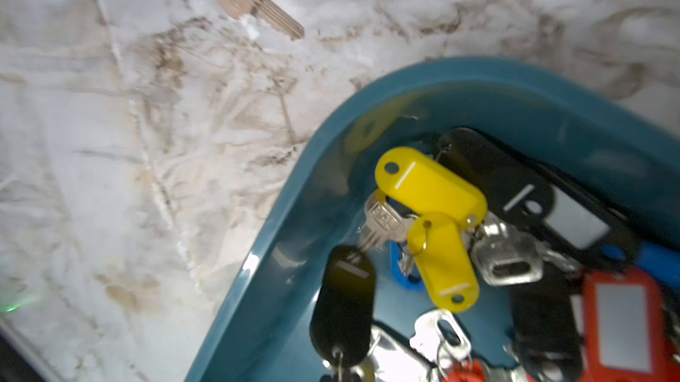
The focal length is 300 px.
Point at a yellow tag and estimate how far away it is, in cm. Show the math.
Location: (411, 177)
Opposite edges: (380, 159), (481, 220)
Size in pixels = √((481 − 380)² + (220 − 159)²) = 118 px
True size ≈ 4.8 cm
Distance from the camera = focal length × true size ÷ size in pixels = 300 × 4.8 ÷ 118 = 12.2 cm
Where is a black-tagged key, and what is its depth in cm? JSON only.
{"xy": [535, 199], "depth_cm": 11.1}
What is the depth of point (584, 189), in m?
0.108
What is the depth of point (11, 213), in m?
0.225
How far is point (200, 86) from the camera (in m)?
0.167
